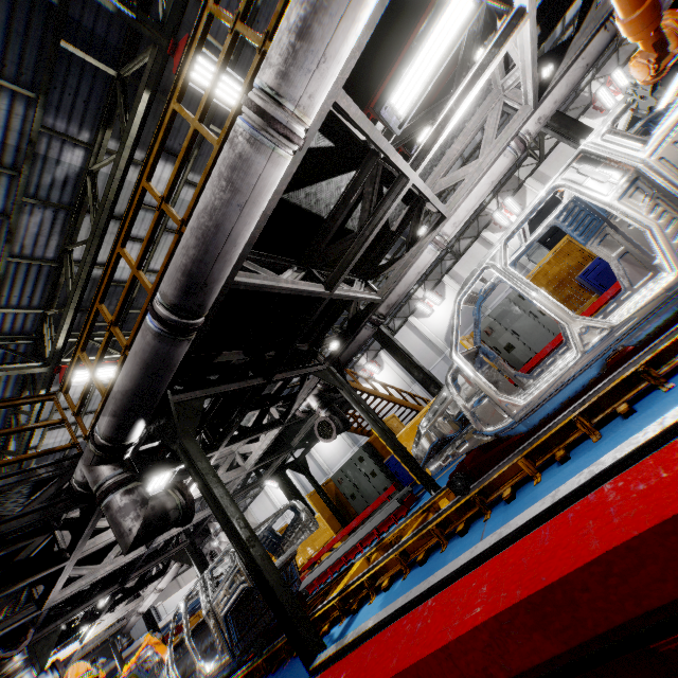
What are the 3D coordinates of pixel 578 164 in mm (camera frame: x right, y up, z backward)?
(2094, 1521, -2959)

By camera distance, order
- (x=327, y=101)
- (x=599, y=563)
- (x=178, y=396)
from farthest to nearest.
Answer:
(x=178, y=396) → (x=327, y=101) → (x=599, y=563)

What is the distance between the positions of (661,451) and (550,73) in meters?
6.79

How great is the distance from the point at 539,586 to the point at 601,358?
2880 millimetres

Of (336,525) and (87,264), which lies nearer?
(87,264)

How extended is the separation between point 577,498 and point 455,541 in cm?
241

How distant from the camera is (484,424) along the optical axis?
3.39 metres

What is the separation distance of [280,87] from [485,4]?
132 inches

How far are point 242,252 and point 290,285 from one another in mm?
1228

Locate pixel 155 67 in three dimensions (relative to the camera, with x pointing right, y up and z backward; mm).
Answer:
(-3052, 4512, -5629)

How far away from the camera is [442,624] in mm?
941

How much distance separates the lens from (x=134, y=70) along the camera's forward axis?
6156mm

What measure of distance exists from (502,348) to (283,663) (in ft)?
29.4

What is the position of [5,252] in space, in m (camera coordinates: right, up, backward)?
(-6.89, 1.79, -7.01)

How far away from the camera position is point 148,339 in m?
3.37

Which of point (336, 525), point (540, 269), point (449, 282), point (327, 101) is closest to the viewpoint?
point (327, 101)

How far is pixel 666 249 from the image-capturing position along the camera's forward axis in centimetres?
259

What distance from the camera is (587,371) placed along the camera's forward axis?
2994mm

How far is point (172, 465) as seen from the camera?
5.98 meters

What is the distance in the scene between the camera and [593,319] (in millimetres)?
2902

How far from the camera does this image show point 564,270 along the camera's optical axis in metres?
9.91

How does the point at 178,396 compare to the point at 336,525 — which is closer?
the point at 178,396

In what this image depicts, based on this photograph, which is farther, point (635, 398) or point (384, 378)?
point (384, 378)
